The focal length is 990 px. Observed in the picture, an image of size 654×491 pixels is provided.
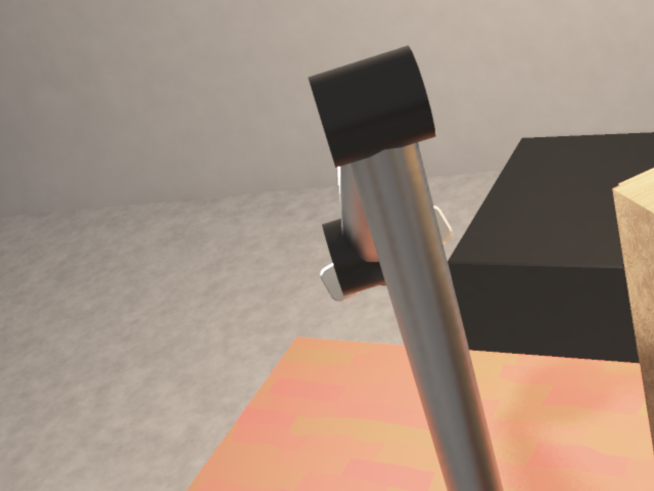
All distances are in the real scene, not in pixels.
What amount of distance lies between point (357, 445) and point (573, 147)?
1338 mm

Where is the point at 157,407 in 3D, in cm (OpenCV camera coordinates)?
(-48.0, 46.0, 280.9)

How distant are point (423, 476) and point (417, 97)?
0.774 meters

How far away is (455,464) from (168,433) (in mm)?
1963

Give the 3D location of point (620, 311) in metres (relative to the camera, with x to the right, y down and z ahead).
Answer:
(0.604, 0.136, 2.070)

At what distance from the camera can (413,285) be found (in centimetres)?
72.2

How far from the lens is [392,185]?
2.197 feet

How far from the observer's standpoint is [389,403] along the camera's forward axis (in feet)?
4.709

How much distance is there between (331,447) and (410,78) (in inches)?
33.59

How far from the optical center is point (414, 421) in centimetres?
138.8

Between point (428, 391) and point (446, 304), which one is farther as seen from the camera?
point (428, 391)

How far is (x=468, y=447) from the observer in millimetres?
825

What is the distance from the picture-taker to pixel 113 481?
2586 millimetres

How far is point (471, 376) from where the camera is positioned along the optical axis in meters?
0.794

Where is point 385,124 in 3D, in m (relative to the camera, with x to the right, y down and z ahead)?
(0.037, -0.077, 0.634)

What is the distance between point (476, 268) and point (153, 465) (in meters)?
1.033

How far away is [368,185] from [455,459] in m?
0.281

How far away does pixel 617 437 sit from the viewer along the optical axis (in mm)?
1262

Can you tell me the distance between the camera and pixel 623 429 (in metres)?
1.271
